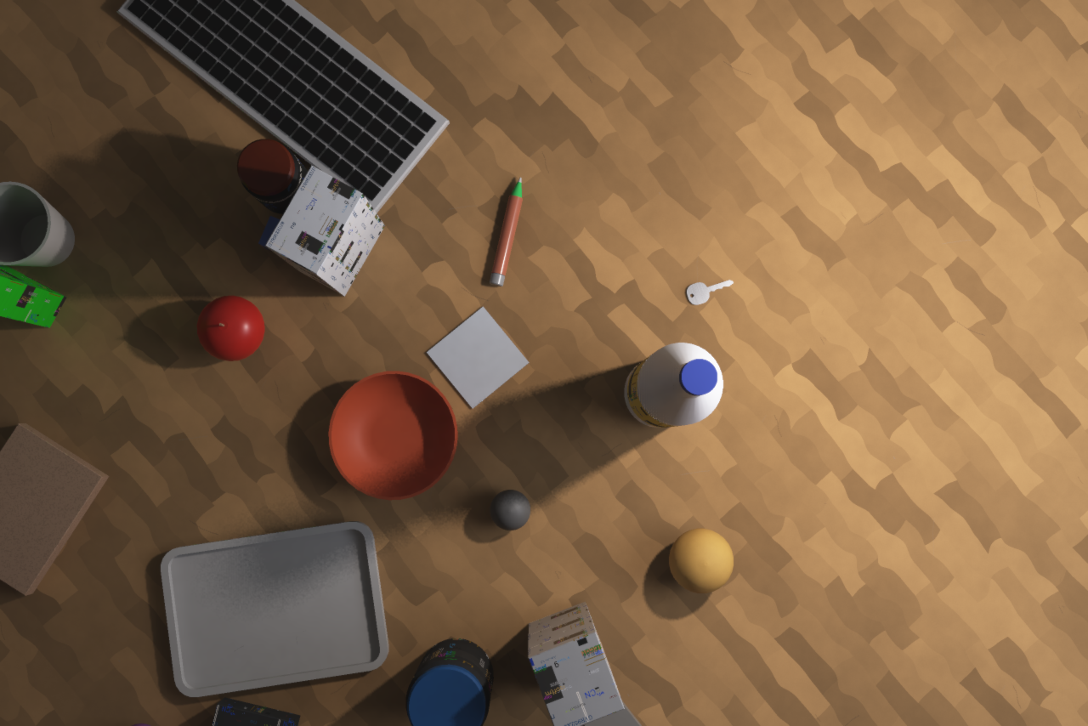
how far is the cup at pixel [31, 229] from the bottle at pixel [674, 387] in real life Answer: 0.73 metres
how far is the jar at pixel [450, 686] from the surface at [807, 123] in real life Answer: 0.70 metres
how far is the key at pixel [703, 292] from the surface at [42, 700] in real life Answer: 0.82 metres
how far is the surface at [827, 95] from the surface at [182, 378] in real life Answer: 0.77 metres
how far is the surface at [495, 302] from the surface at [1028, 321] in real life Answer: 0.58 metres
